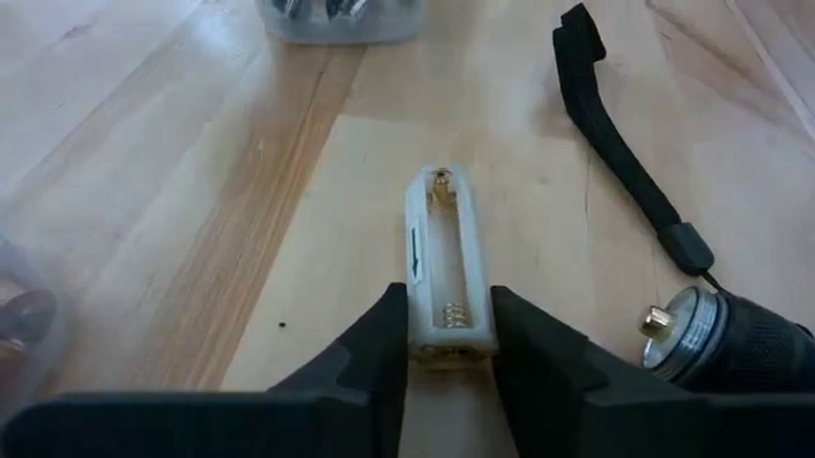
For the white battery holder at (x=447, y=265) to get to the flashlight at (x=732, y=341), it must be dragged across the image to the right.
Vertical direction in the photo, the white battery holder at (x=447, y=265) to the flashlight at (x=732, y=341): down.
